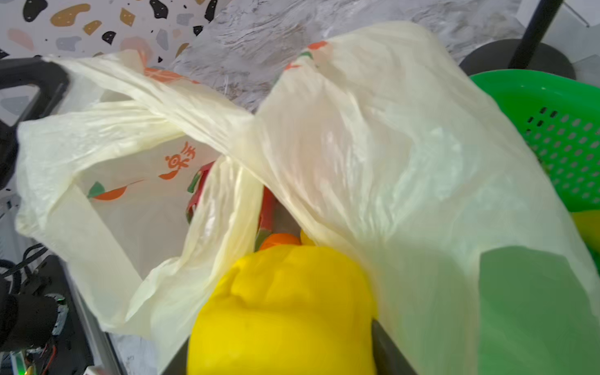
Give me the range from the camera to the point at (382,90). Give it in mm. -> Around 124mm.
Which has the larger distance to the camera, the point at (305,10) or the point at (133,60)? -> The point at (305,10).
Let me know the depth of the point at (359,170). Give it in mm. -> Around 115mm.
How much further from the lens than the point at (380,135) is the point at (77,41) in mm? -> Around 365mm.
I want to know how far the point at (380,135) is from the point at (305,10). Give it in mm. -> Around 463mm.
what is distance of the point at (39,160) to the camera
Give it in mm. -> Around 140mm.
